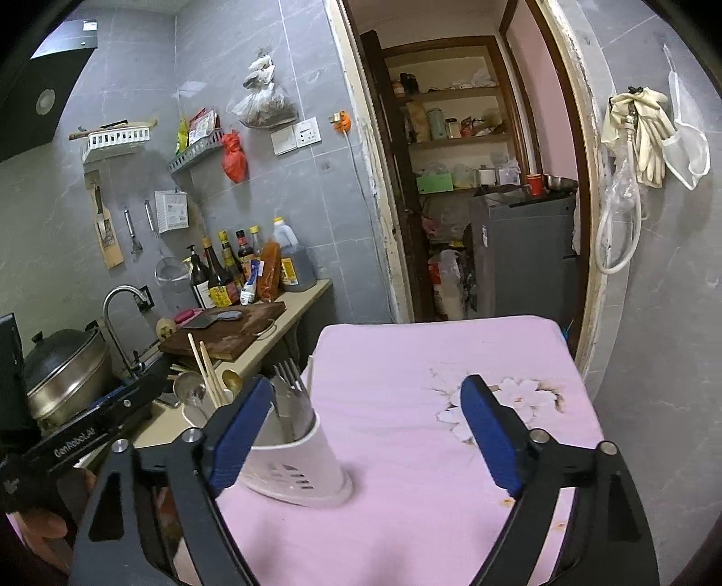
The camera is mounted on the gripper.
Which sits in front relative to the camera, the spot at pixel (x=321, y=460) or the spot at pixel (x=331, y=294)?
A. the spot at pixel (x=331, y=294)
B. the spot at pixel (x=321, y=460)
-> B. the spot at pixel (x=321, y=460)
Compare the spot at pixel (x=575, y=174) with the spot at pixel (x=298, y=399): which one is closer to the camera?
A. the spot at pixel (x=298, y=399)
B. the spot at pixel (x=575, y=174)
-> A. the spot at pixel (x=298, y=399)
Now determine: the spot at pixel (x=417, y=231) or the spot at pixel (x=391, y=474), which is farther from the camera?
A. the spot at pixel (x=417, y=231)
B. the spot at pixel (x=391, y=474)
-> A. the spot at pixel (x=417, y=231)
What's the straight distance from the spot at pixel (x=391, y=474) over to the spot at pixel (x=479, y=371)?
A. 8.6 inches
B. 4.6 inches
-> A. 8.6 inches
depth of the spot at pixel (x=479, y=371)
A. 16.1 inches
B. 28.1 inches
-> A. 16.1 inches
Please compute the straight-line distance between the spot at pixel (x=321, y=460) and the spot at pixel (x=575, y=174).
A. 34.2 inches
B. 98.2 inches
C. 58.0 inches
D. 166.3 inches
-> C. 58.0 inches
